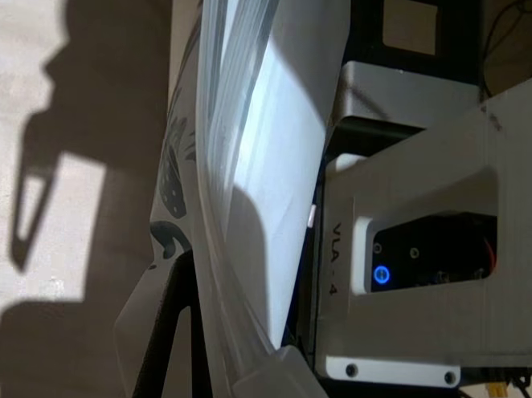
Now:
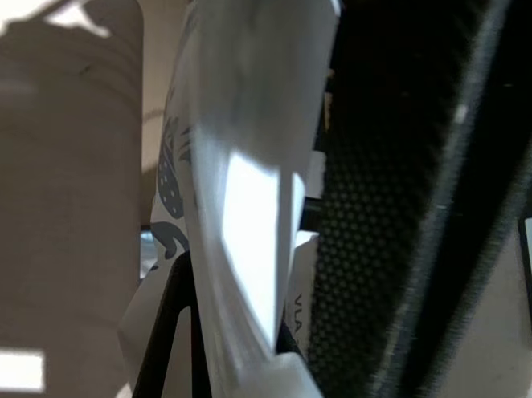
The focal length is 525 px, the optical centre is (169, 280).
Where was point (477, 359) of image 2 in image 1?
[528, 302]
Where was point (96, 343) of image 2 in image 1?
[113, 270]
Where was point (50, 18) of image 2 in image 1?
out of view
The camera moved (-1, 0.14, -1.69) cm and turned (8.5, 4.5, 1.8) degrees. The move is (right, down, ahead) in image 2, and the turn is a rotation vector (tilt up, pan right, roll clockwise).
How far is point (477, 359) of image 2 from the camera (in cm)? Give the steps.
Match in image 1: (528, 302)
Lens distortion: small
Without the rotation = (528, 302) rotated by (-8.5, -4.5, -1.8) degrees = (477, 368)
Shift in y = 368 - 359 = 9 px, too small to triangulate
Depth ≈ 28.1 cm
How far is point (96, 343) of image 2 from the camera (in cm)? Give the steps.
Match in image 1: (113, 270)
Lens distortion: small
Without the rotation = (113, 270) rotated by (-8.5, -4.5, -1.8) degrees = (71, 351)
Shift in x = 71 - 96 = -25 px
Pixels from centre = 71 - 169 = -98 px
Depth = (focal length × move right - pixels from centre × move ahead) / shift = (525 × (-1) - (-98) × (-1.69)) / (-25) = (-525 - 165.62) / (-25) = -690.62 / (-25) = 27.6 cm
